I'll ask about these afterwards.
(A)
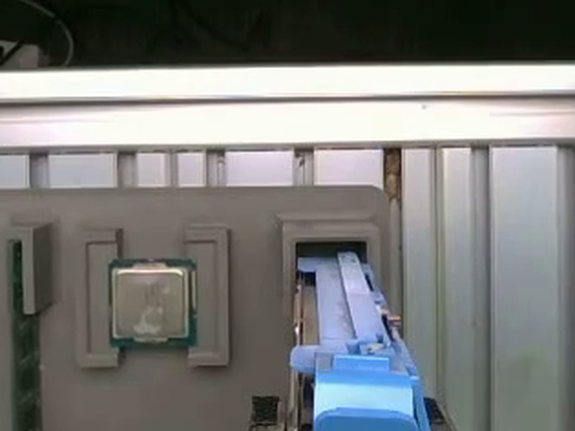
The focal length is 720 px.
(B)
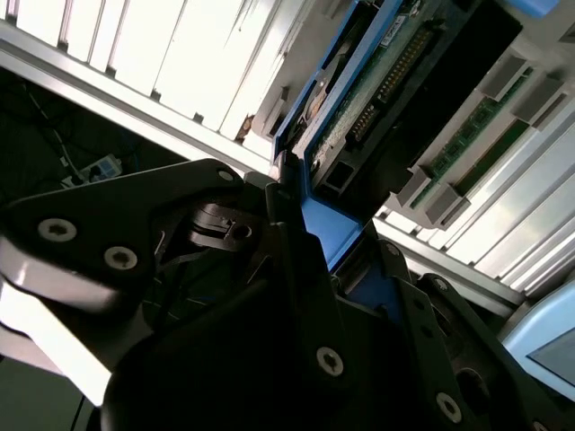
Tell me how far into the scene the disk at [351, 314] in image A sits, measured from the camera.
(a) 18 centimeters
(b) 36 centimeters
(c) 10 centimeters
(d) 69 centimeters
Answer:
(a)
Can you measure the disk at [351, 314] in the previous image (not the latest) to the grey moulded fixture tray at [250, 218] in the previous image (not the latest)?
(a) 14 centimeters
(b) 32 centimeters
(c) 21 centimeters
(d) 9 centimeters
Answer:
(a)
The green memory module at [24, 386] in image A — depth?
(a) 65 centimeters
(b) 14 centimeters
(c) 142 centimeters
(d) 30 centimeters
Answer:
(d)
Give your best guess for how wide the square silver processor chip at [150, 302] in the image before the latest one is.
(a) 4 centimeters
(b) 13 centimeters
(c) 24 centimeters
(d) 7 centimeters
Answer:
(a)
